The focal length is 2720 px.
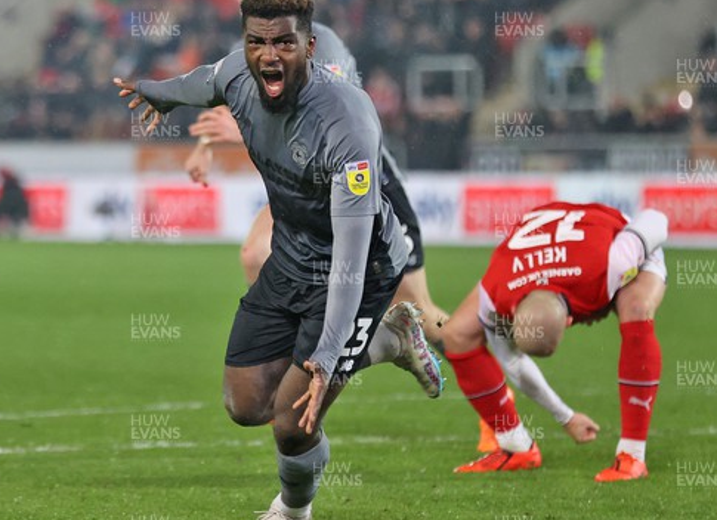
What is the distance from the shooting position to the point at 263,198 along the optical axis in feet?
126

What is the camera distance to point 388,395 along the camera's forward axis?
54.8ft

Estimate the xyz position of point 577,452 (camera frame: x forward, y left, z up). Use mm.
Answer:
(12968, -1043, -920)

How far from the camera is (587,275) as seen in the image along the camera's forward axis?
1202 cm

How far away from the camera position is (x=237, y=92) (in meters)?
9.41

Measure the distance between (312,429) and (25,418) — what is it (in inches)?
242

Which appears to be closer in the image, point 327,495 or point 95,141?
point 327,495

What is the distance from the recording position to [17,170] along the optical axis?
44.7 meters

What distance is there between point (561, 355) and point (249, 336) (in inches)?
416

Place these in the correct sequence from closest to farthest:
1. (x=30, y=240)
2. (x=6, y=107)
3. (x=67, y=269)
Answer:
(x=67, y=269)
(x=30, y=240)
(x=6, y=107)

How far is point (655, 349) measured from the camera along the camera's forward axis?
12.1m

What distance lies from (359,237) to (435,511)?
2.02 metres

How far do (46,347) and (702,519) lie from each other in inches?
428

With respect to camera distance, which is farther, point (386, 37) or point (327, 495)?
point (386, 37)

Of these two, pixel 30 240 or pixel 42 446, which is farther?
pixel 30 240

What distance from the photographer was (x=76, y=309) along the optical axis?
2500 cm

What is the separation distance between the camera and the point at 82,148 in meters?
43.8

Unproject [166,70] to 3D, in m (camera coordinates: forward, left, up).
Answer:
(46.71, 3.30, 3.26)

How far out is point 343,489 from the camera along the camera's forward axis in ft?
37.0

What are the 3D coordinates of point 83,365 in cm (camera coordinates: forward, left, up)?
(1870, 189, -73)

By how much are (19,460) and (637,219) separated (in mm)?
3085

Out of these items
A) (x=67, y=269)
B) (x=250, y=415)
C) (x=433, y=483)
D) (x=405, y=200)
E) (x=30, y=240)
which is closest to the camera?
(x=250, y=415)

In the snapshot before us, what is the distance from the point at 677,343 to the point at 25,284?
10.3 meters
